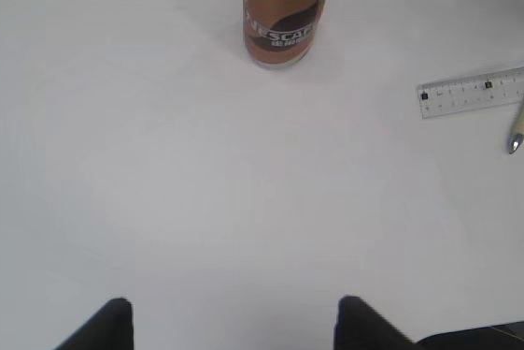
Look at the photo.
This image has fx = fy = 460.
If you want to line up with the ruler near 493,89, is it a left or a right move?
Right.
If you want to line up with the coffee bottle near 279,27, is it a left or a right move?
Right.
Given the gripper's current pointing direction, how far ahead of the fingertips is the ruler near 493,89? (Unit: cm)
Approximately 28.9 cm.
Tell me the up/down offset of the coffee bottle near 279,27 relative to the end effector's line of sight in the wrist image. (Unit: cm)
Up: 7.5 cm.
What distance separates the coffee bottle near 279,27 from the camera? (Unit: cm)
Approximately 31.8 cm.
